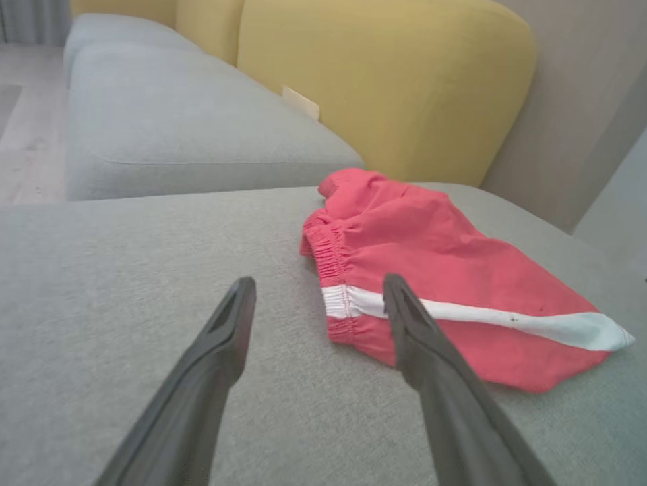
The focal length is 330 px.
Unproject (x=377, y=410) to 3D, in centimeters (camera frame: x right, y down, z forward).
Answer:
(3.2, 9.7, 18.7)

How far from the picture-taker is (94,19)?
1.698m

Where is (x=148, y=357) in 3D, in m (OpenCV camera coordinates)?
(-0.099, 0.065, 0.180)

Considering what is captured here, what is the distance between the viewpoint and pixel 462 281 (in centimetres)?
26.0

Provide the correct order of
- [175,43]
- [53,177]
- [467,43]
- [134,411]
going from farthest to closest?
[175,43], [53,177], [467,43], [134,411]

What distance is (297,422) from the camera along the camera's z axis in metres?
0.171

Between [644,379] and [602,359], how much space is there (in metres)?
0.055

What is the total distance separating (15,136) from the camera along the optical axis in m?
1.181

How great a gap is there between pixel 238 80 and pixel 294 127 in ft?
1.422

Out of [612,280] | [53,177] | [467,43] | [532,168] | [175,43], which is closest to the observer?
[612,280]

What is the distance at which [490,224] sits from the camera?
0.465 m

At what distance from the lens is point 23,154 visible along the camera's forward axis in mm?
1085

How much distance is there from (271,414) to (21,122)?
5.706 ft

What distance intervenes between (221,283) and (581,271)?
44.3 centimetres

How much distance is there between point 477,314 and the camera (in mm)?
222

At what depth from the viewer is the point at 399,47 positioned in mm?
702

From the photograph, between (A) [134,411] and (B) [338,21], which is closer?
(A) [134,411]

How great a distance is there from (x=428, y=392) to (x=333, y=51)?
0.976 meters

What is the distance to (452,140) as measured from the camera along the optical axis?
71.4 cm

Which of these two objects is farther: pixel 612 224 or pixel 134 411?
pixel 612 224

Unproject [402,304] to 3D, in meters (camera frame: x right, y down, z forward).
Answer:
(0.022, 0.017, 0.091)

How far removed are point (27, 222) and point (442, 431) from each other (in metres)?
0.342

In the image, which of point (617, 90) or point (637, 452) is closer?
point (637, 452)
